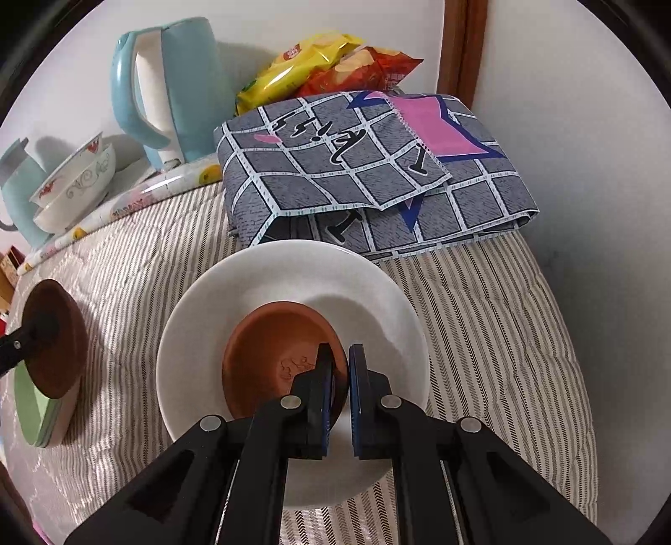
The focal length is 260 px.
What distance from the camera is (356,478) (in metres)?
0.077

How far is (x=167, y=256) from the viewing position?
20.1cm

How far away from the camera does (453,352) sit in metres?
0.153

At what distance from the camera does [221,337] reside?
12.3cm

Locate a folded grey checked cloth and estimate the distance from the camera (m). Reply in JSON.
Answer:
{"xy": [369, 176], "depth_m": 0.188}

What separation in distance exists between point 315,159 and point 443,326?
6.21 inches

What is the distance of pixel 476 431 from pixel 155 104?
0.356m

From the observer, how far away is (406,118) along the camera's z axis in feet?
0.635

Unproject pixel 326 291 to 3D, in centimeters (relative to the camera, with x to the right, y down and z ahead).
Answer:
(-0.7, 0.3, 13.1)

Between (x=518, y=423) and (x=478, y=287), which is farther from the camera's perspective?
(x=478, y=287)

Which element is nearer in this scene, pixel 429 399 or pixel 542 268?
pixel 429 399

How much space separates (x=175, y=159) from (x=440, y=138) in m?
0.287

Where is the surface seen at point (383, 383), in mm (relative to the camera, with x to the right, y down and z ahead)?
(16, 36, 90)

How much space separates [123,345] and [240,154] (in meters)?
0.184

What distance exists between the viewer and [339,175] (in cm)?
18.1

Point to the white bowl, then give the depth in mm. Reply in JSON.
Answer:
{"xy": [269, 285], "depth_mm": 132}

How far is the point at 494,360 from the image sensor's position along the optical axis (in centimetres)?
14.8

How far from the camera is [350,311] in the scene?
5.06 inches

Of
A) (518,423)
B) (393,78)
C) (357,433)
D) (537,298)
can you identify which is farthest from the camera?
(393,78)
